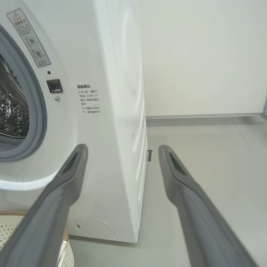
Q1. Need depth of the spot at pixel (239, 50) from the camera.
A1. Roughly 86.3 centimeters from the viewpoint.

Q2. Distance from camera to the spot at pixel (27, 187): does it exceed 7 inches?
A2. yes

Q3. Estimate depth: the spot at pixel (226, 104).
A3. The camera is 99.1 centimeters from the spot at pixel (226, 104).

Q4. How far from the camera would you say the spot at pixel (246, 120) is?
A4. Somewhere near 110.8 centimeters.

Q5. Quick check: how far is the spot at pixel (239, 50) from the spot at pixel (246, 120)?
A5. approx 42.4 centimeters

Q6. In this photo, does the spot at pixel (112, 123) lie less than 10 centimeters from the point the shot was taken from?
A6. no

